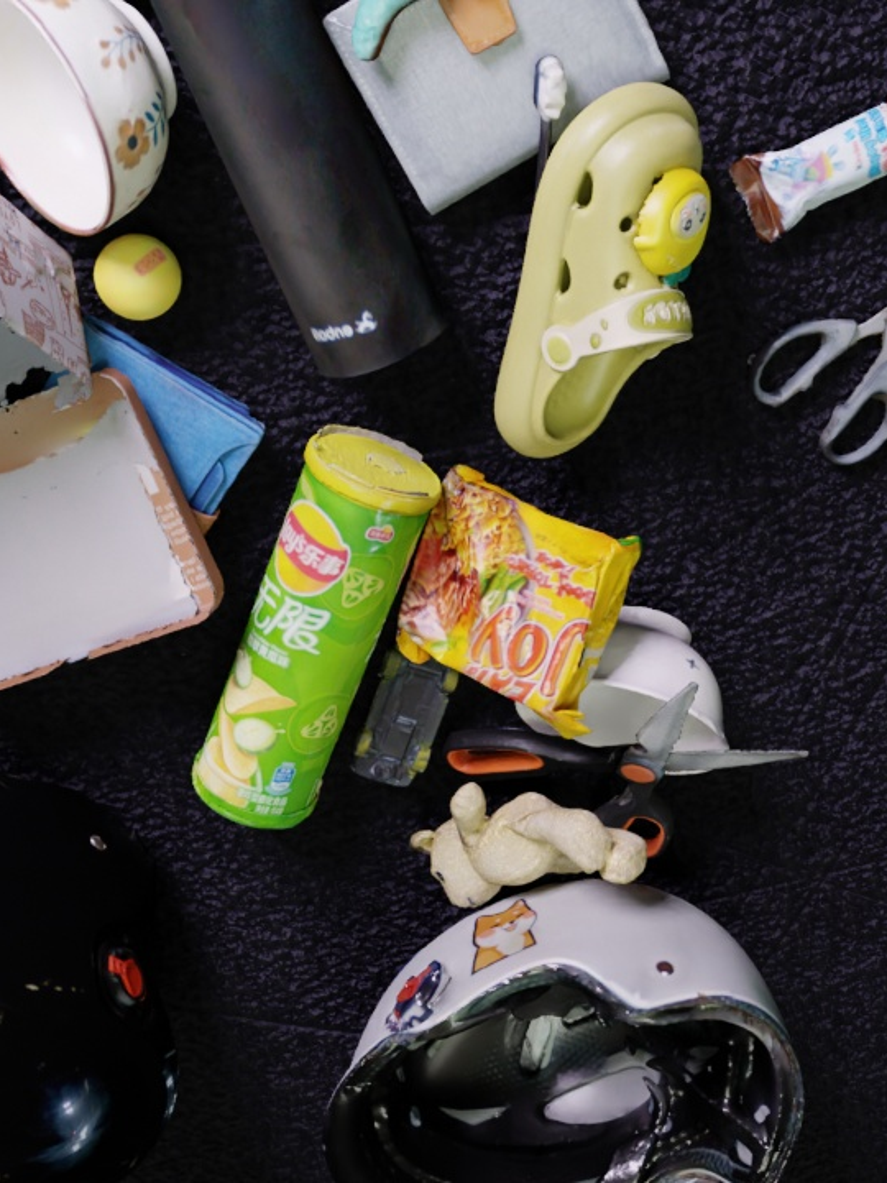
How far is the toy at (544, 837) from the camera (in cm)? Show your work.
Opposite edges: (432, 874), (645, 840)
Physical size parallel to the image plane ~ 12.1 cm
Apparent size = sqrt((645 - 432)**2 + (874 - 840)**2) = 216 px
Focal length ~ 1510 px
Depth = focal length * physical size / apparent size = 1510 * 12.1 / 216 = 84.6 cm
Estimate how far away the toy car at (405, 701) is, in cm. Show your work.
Opposite edges: (413, 644), (364, 777)
Physical size parallel to the image plane ~ 8.0 cm
Apparent size = sqrt((413 - 364)**2 + (777 - 644)**2) = 142 px
Depth = focal length * physical size / apparent size = 1510 * 8.0 / 142 = 85.1 cm
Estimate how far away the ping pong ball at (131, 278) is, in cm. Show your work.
Opposite edges: (91, 278), (182, 278)
Physical size parallel to the image plane ~ 4.3 cm
Apparent size = 182 - 91 = 91 px
Depth = focal length * physical size / apparent size = 1510 * 4.3 / 91 = 71.4 cm
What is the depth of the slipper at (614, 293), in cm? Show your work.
Opposite edges: (645, 84), (569, 451)
Physical size parallel to the image plane ~ 17.7 cm
Apparent size = sqrt((645 - 569)**2 + (451 - 84)**2) = 375 px
Depth = focal length * physical size / apparent size = 1510 * 17.7 / 375 = 71.3 cm
